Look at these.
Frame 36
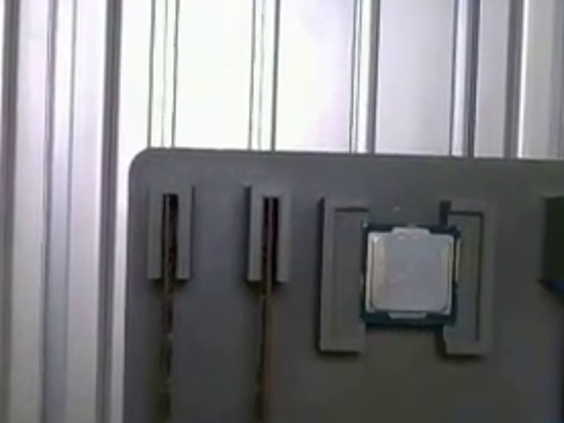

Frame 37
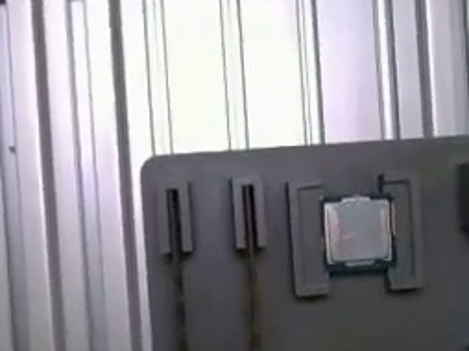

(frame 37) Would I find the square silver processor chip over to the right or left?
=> right
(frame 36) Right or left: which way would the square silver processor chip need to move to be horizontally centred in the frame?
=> left
